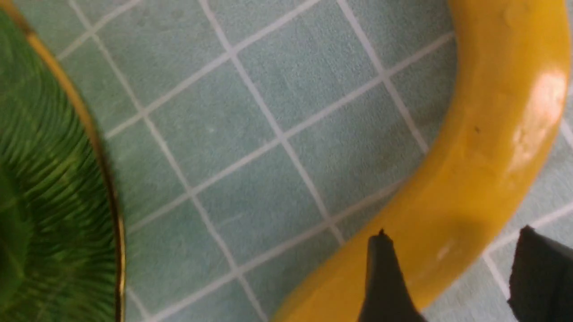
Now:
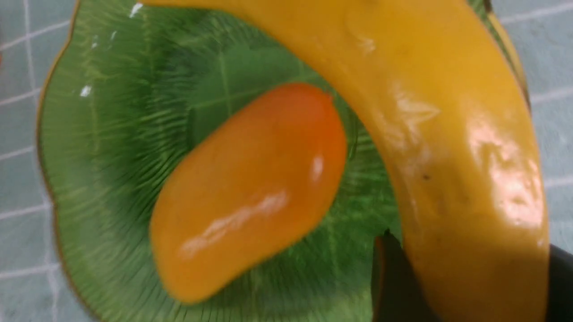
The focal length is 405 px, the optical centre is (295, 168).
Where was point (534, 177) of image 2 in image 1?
moved
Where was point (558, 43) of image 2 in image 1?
[165, 27]
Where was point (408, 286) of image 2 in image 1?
on the gripper
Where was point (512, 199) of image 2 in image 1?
moved
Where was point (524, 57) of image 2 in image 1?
[140, 53]
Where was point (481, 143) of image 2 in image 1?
moved
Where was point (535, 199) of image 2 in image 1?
moved
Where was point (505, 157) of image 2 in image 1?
moved
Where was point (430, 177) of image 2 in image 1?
moved
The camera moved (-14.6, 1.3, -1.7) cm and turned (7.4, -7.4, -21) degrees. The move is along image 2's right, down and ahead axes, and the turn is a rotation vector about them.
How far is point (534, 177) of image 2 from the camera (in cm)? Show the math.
In image 1: it moved, so can't triangulate
Estimated depth ≈ 8.6 cm
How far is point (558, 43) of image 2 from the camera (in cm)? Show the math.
In image 1: (165, 27)
Lens distortion: small
With the camera's turn undone = (165, 27) rotated by (-7.4, 7.4, 21) degrees = (269, 60)
Disparity in x = 269 - 558 = -289 px
Pixels from centre = 269 - 295 = -26 px
Depth = (focal length · move right - pixels from centre · move ahead) / disparity = (405 · (-14.6) - (-26) · (-1.7)) / (-289) = (-5913 - 44.2) / (-289) = -5957.2 / (-289) = 20.6 cm
